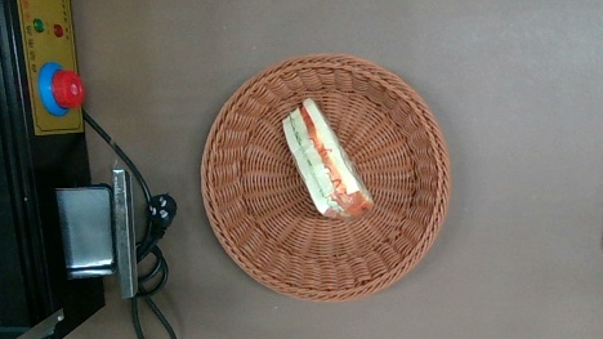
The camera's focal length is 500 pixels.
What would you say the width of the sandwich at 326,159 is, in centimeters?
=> 5.2 cm
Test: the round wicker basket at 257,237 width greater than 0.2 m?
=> Yep
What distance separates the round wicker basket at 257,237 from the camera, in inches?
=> 24.6 in
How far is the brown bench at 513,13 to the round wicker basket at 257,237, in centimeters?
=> 41.5 cm
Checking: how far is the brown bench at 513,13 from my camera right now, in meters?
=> 0.598 m
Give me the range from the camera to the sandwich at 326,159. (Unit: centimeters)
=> 53.0 cm
